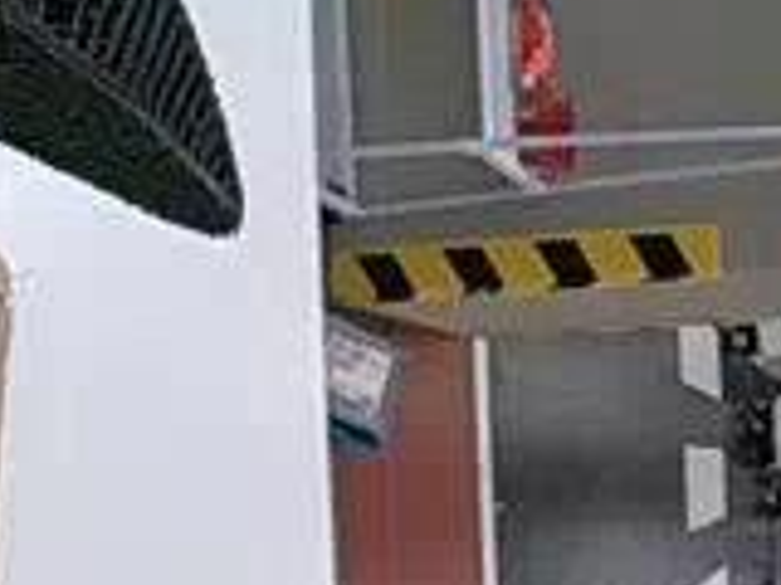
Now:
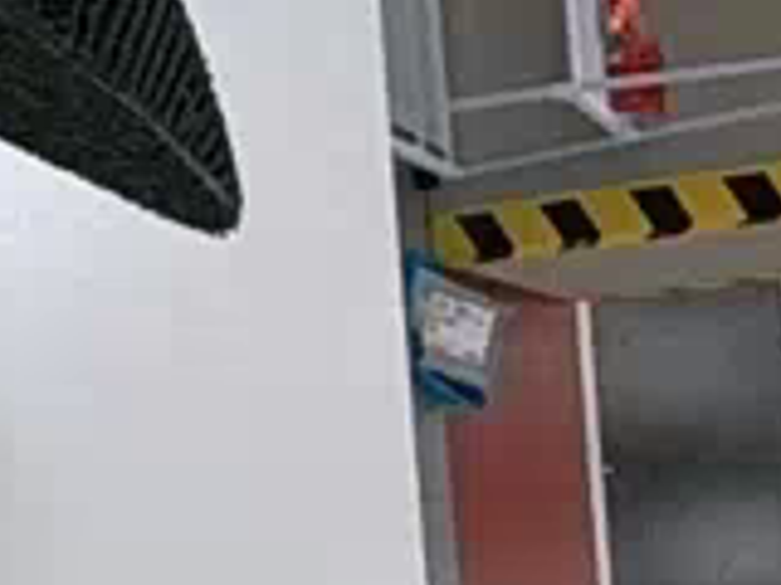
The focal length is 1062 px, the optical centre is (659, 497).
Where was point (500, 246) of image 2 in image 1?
[400, 287]
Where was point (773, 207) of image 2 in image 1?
[676, 266]
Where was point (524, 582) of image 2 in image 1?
out of view
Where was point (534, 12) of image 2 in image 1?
[446, 58]
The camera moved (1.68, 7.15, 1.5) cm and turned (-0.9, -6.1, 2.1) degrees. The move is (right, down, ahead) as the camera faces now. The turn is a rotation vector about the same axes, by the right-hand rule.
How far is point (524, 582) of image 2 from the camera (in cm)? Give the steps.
Same point in image 1: out of view, so can't triangulate
Estimated depth: about 269.7 cm
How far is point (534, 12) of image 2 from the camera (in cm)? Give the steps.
Same point in image 1: (446, 58)
Lens distortion: small
With the camera's turn undone = (446, 58) rotated by (0.9, 6.1, -2.1) degrees = (545, 52)
Disparity in y = 52 - 12 = 40 px
Pixels from centre = 52 - 497 = -445 px
Depth = (focal length * move down - pixels from centre * move ahead) / disparity = (1062 * 7.15 - (-445) * 1.5) / 40 = (7593.3 - (-667.5)) / 40 = 8260.8 / 40 = 206.5 cm
